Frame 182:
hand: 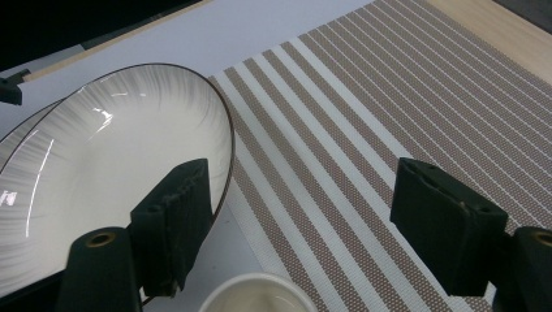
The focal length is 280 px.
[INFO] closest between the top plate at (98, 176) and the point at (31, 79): The top plate at (98, 176).
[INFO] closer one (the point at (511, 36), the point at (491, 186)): The point at (491, 186).
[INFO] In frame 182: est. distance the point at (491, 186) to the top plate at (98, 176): 32 cm.
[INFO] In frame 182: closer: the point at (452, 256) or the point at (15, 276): The point at (452, 256).
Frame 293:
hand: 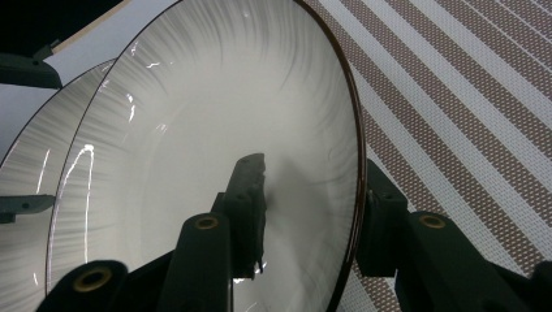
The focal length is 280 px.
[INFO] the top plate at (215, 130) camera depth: 17 cm.
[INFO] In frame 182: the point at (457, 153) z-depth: 23 cm.
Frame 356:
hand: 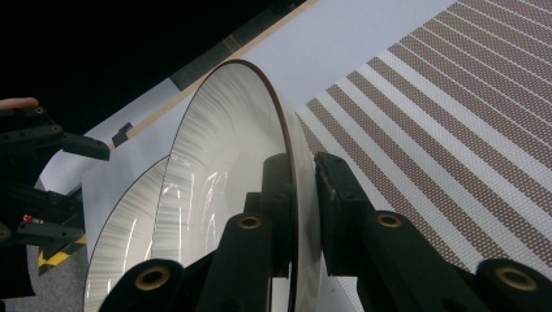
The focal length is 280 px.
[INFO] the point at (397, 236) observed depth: 7 cm.
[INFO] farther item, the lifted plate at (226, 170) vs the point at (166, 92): The point at (166, 92).
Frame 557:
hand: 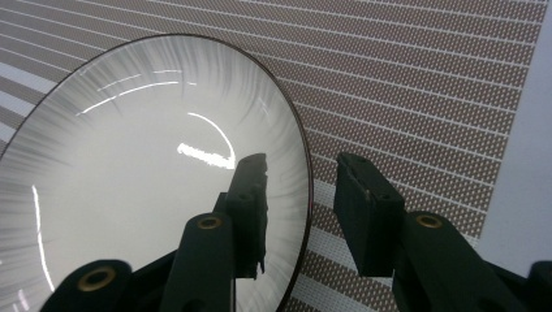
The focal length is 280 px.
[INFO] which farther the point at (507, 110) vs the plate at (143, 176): The plate at (143, 176).
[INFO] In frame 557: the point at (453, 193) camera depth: 13 cm.
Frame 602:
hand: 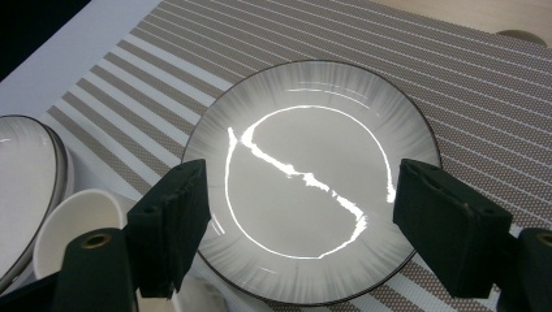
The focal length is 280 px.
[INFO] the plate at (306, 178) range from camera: 22 cm.
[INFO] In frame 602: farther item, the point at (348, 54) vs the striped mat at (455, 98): The point at (348, 54).
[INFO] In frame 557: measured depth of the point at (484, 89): 14 cm.
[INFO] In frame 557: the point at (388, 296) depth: 12 cm.
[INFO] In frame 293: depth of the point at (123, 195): 19 cm.
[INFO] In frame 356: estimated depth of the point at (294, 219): 8 cm.
